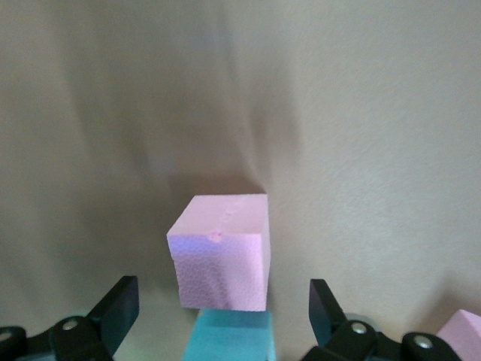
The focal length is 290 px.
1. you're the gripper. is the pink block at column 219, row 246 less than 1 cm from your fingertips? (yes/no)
no
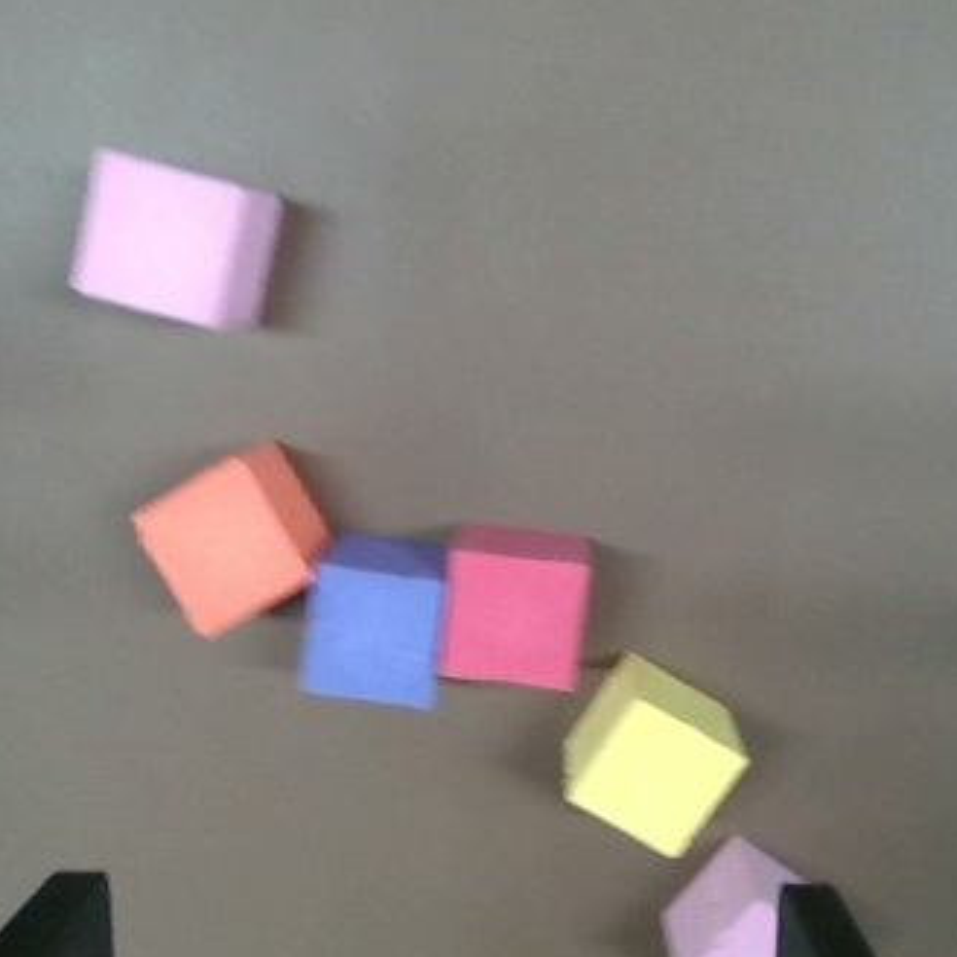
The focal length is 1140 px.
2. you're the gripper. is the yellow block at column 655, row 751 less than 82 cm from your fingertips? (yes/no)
yes
